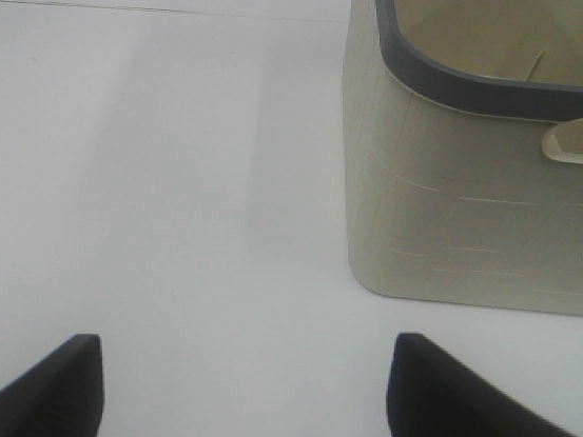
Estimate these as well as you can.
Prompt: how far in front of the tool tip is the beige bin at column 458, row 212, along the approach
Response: about 7.7 in

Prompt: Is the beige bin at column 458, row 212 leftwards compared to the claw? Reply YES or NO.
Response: NO

